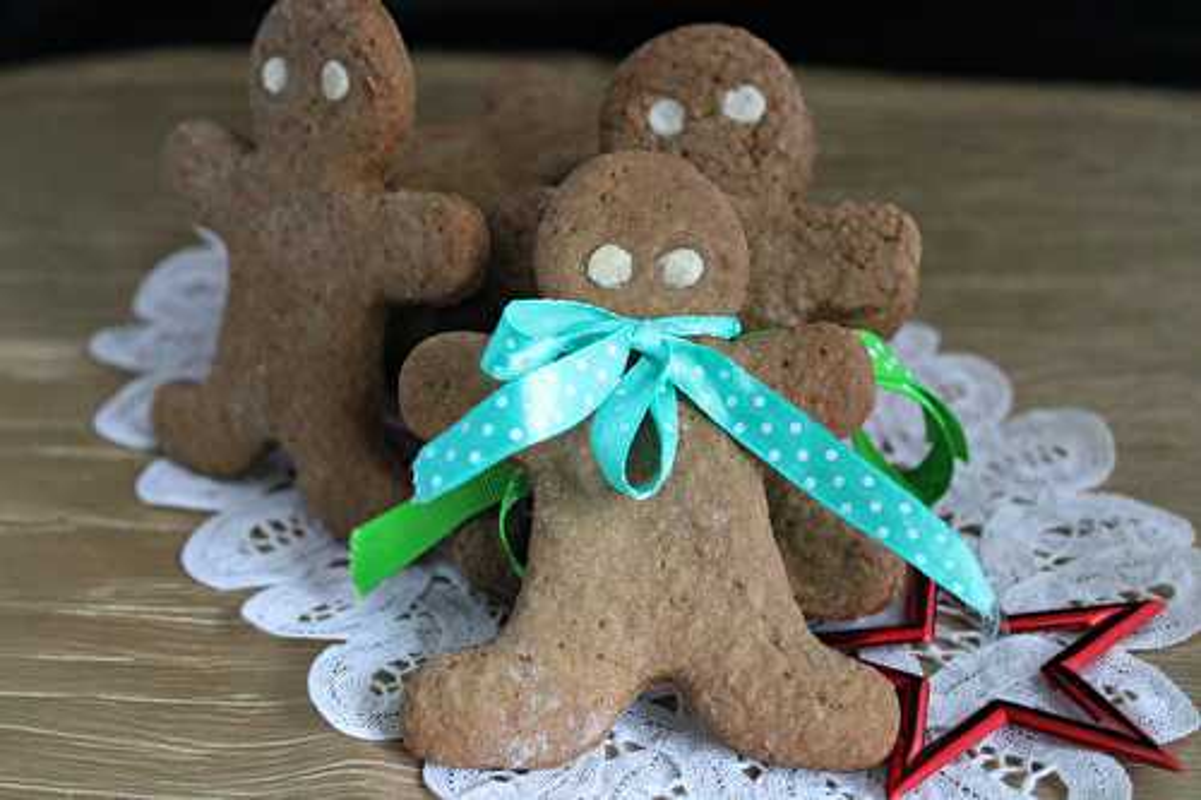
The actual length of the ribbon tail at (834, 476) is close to 70 mm.
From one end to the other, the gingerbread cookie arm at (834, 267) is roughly 30 mm.
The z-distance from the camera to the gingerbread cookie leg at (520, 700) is 428 mm.
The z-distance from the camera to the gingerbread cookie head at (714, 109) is 464 mm.
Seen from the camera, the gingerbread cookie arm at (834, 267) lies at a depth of 457 mm.
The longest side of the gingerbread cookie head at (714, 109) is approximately 39 mm.
